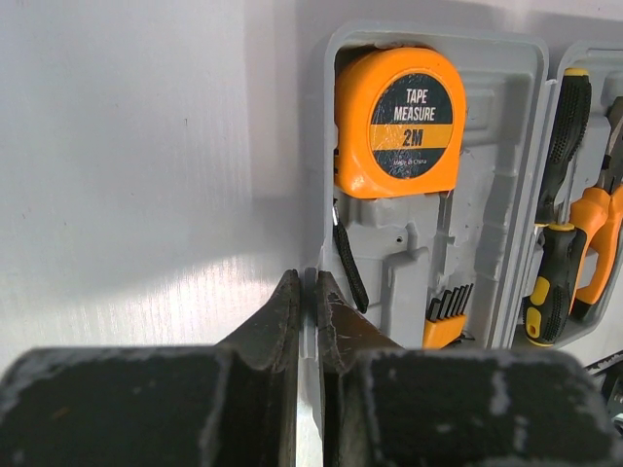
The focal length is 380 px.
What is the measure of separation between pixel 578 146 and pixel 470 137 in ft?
0.257

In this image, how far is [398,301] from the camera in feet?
0.632

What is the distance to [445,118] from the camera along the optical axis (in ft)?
0.501

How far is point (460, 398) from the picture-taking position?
31 mm

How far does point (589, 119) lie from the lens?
22.0cm

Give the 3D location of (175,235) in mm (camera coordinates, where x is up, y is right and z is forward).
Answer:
(-1, -53, 146)

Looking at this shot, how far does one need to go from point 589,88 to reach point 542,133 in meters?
0.041

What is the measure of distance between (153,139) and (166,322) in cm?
7.4

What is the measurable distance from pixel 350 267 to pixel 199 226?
69 millimetres

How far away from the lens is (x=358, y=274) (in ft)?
0.589

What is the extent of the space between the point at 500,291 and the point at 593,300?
11.9 centimetres

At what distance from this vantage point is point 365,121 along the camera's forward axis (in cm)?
13.8

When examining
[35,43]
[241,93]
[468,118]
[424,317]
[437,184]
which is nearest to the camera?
[35,43]

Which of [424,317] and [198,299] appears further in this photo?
[424,317]

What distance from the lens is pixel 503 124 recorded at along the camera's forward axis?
0.195 m

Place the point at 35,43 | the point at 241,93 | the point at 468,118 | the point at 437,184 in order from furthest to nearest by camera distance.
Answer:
the point at 468,118 > the point at 437,184 > the point at 241,93 > the point at 35,43

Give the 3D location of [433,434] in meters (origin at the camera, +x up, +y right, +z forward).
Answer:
(-0.016, 0.009, 0.030)

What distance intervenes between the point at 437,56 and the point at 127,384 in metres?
0.151

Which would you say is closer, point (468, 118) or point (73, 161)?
point (73, 161)

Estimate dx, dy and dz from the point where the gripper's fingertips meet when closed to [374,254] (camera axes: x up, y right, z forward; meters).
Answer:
(0.009, 0.031, 0.035)

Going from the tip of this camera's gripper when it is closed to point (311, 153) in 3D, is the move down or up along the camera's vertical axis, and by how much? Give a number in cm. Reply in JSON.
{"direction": "up", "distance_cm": 5.2}

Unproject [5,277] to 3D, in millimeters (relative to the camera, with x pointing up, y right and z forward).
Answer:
(-15, -103, 125)

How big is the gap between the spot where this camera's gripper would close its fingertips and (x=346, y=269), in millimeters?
30

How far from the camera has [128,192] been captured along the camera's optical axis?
133 millimetres

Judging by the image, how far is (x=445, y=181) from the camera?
0.166 meters

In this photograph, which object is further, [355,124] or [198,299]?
[198,299]

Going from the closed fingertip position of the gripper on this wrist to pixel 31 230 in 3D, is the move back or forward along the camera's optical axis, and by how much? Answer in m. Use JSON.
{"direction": "back", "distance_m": 0.026}
